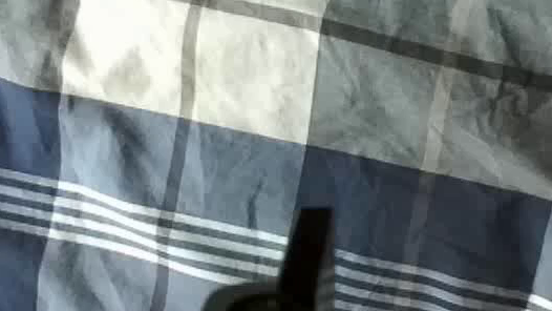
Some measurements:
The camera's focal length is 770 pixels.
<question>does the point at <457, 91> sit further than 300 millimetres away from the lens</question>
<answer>yes</answer>
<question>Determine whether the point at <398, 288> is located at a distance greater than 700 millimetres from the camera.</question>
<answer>no</answer>
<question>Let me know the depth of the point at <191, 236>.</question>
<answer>about 506 millimetres</answer>
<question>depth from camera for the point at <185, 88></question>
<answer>about 494 millimetres</answer>
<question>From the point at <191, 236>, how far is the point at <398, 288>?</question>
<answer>about 136 millimetres</answer>
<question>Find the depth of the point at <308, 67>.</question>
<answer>about 468 millimetres</answer>
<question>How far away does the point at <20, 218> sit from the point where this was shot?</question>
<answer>about 531 millimetres</answer>
